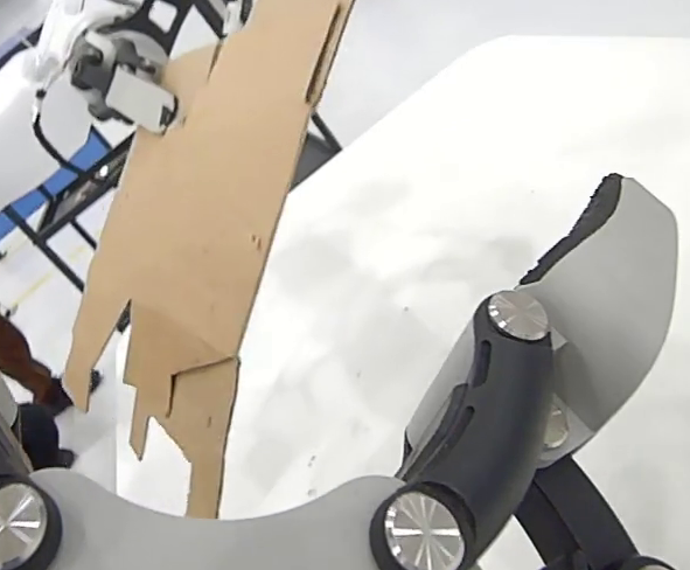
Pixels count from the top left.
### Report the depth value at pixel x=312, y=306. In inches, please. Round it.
roughly 20 in

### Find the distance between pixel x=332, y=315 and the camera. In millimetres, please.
roughly 486 mm

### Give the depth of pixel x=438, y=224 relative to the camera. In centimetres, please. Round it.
roughly 49 cm

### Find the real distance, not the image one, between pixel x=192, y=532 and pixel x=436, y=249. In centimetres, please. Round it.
roughly 42 cm

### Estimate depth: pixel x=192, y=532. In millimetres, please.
roughly 65 mm

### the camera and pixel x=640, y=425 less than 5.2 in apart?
no

